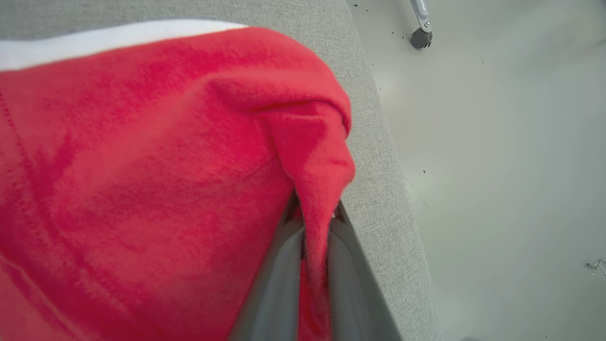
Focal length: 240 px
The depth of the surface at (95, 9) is 13.1 centimeters.
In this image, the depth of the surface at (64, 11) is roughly 12.6 centimeters.
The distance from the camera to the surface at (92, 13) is 13.1 centimeters.
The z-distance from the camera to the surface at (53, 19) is 12.4 centimeters.
